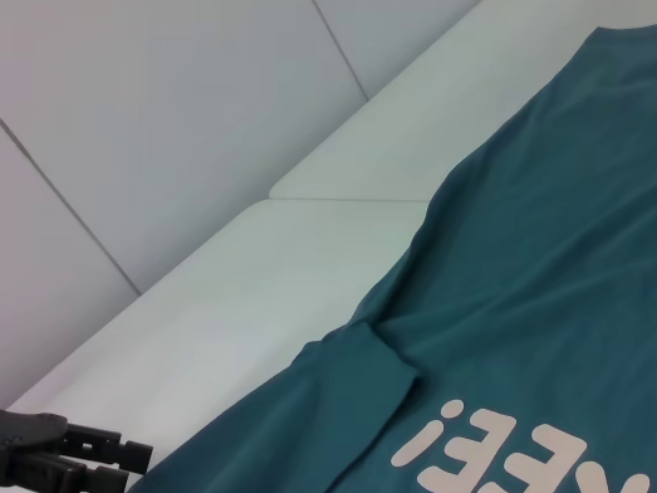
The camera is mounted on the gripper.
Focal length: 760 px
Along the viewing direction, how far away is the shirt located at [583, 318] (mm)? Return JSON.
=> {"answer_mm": 418}
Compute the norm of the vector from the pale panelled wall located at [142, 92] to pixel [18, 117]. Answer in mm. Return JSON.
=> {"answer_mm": 133}
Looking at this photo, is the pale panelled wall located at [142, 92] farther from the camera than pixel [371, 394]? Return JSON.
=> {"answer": true}
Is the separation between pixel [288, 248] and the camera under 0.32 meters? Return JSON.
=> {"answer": false}
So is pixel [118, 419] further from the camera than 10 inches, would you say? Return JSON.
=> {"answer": true}
